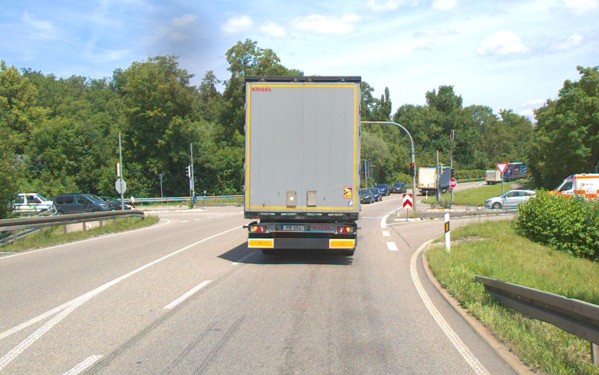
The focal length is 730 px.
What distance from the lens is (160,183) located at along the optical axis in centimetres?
7560

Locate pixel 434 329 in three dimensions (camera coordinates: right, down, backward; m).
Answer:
(1.57, 1.57, -8.41)

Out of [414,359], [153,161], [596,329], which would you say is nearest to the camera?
[596,329]

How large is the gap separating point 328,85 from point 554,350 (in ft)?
32.1

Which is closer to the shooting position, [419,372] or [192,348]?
[419,372]

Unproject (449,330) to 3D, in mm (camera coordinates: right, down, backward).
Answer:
(1733, 1570, -8313)

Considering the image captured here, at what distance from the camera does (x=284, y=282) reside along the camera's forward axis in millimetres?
12902

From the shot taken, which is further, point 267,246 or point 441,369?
point 267,246

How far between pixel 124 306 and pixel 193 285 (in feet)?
7.97

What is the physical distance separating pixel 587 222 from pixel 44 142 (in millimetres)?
68847

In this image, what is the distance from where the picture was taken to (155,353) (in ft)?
23.5

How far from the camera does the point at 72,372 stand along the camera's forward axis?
253 inches

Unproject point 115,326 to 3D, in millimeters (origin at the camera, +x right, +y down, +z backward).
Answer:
(-2196, 1575, -8718)

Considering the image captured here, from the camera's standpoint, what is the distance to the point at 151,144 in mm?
76525

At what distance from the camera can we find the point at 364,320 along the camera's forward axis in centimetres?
904

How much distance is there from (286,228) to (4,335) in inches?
331

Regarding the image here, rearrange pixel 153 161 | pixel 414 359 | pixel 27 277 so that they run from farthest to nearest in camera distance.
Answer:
pixel 153 161 → pixel 27 277 → pixel 414 359

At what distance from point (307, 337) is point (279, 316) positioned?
141 centimetres

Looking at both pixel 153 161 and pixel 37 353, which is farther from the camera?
pixel 153 161

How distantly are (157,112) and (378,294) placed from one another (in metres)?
64.6

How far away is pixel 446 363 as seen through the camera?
6.59 m

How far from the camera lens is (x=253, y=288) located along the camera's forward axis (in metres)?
12.2

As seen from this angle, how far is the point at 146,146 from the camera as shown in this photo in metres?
75.6
